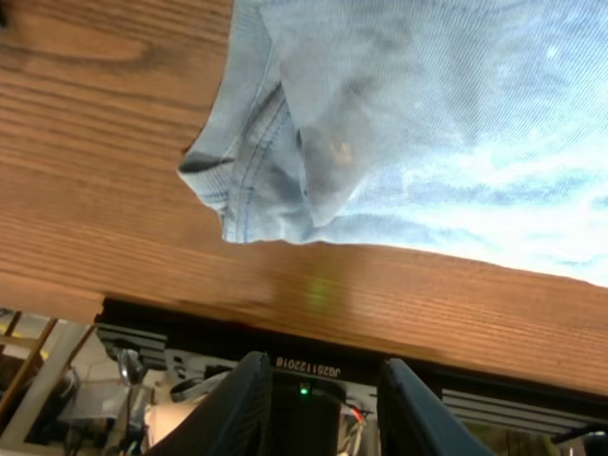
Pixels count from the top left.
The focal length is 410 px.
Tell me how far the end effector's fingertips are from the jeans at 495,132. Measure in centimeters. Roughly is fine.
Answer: Around 9cm.
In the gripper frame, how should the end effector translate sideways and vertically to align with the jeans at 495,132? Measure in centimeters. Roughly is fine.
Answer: Right 6cm, then up 4cm.
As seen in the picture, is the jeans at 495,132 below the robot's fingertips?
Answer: No.
